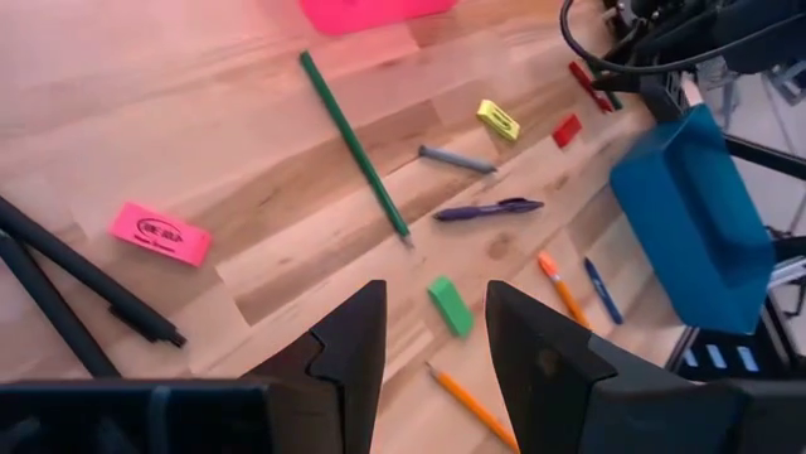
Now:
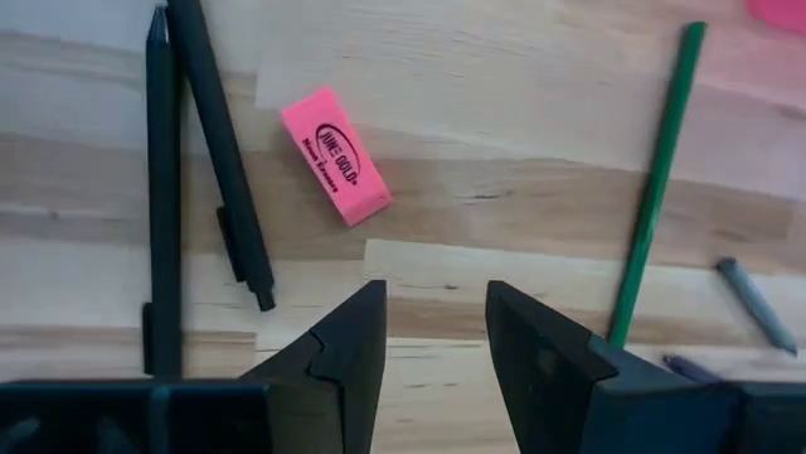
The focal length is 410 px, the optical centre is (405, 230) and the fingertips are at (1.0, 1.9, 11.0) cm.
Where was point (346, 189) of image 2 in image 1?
[180, 246]
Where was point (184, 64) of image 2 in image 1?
[25, 242]
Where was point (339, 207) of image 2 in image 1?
[184, 259]
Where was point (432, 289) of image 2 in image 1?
[274, 269]
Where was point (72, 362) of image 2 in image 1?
out of view
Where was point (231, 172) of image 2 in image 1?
[103, 283]
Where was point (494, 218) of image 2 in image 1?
[278, 209]
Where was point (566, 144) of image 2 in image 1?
[285, 147]
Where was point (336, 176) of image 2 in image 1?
[168, 243]
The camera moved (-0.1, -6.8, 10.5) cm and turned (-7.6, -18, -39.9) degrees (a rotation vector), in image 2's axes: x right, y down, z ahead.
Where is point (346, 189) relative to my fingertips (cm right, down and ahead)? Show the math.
Same point in image 1: (180, 246)
Lens distortion: small
Corrected for the turn = (180, 246) rotated by (7.6, 18, 39.9) degrees = (370, 101)
Shift in y = 101 − 189 = -88 px
Pixels from centre = 101 − 230 = -129 px
Depth = (focal length × move down − pixels from centre × move ahead) / shift = (410 × (-6.8) − (-129) × 10.5) / (-88) = (-2788 − (-1354.5)) / (-88) = -1433.5 / (-88) = 16.3 cm
Right of the camera = (x − centre x) × depth / focal length = (346 − 405) × 16.3 / 410 = -2.3 cm
Down from the camera = (y − centre y) × depth / focal length = (189 − 230) × 16.3 / 410 = -1.6 cm
Offset = (right, down, depth) − fingertips = (-2.3, -1.6, 16.3) − (1.0, 1.9, 11.0) = (-3.3, -3.5, 5.3) cm
Between the fingers? no
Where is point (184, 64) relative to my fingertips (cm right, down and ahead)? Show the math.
Same point in image 1: (25, 242)
Lens distortion: small
Corrected for the turn = (25, 242) rotated by (7.6, 18, 39.9) degrees = (279, 22)
Shift in x = 279 − 184 = 95 px
Pixels from centre = 279 − 405 = -126 px
Depth = (focal length × move right − pixels from centre × move ahead) / shift = (410 × (-0.1) − (-126) × 10.5) / 95 = (-41 − (-1323)) / 95 = 1282 / 95 = 13.5 cm
Right of the camera = (x − centre x) × depth / focal length = (184 − 405) × 13.5 / 410 = -7.3 cm
Down from the camera = (y − centre y) × depth / focal length = (64 − 230) × 13.5 / 410 = -5.5 cm
Offset = (right, down, depth) − fingertips = (-7.3, -5.5, 13.5) − (1.0, 1.9, 11.0) = (-8.3, -7.4, 2.5) cm
Between the fingers? no
